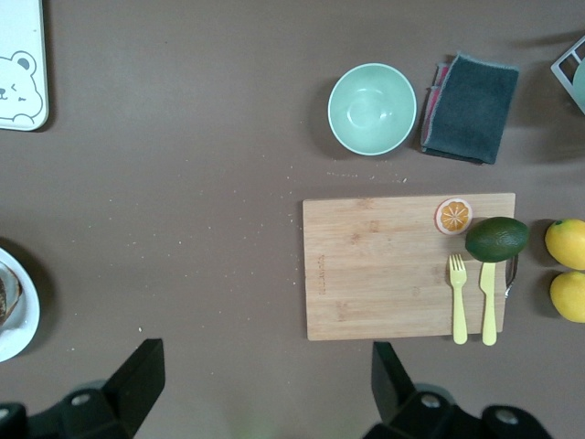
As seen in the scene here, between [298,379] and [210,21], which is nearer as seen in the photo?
[210,21]

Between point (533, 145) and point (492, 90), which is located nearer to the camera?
point (492, 90)

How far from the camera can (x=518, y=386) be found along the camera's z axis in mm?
621

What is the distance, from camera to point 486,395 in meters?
0.625

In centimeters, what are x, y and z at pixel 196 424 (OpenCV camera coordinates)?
(-17.9, 37.3, 64.1)

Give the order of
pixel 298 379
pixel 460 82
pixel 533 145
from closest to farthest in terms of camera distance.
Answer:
pixel 460 82 → pixel 533 145 → pixel 298 379

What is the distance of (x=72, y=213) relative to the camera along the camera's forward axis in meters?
0.558

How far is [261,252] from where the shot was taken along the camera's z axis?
571mm

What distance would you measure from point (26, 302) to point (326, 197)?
51.0cm

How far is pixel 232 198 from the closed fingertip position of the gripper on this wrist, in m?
0.409

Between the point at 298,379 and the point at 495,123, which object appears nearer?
the point at 495,123

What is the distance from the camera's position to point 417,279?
0.565 meters

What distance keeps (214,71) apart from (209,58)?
0.78 inches

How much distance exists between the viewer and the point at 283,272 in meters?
0.577

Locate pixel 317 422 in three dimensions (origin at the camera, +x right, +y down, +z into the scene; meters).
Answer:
(0.042, 0.366, 0.639)

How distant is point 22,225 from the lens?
1.848ft

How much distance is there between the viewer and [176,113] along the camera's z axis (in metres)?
0.526

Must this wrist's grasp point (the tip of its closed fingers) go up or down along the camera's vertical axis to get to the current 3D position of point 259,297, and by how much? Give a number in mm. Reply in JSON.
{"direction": "down", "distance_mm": 67}

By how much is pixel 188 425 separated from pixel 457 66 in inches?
29.22

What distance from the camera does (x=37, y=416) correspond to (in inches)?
4.18

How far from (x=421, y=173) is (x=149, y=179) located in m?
0.420

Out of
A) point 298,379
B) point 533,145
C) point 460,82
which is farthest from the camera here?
point 298,379

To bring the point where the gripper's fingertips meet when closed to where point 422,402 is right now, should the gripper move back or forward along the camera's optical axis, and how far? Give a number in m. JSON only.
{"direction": "back", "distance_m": 0.060}

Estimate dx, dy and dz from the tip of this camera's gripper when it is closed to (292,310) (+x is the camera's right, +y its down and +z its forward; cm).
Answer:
(0.6, 9.0, 42.8)

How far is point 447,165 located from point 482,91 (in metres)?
0.112

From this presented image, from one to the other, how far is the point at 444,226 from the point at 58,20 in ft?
2.100

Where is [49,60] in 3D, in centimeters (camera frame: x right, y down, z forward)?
(-35.7, -23.4, 51.1)
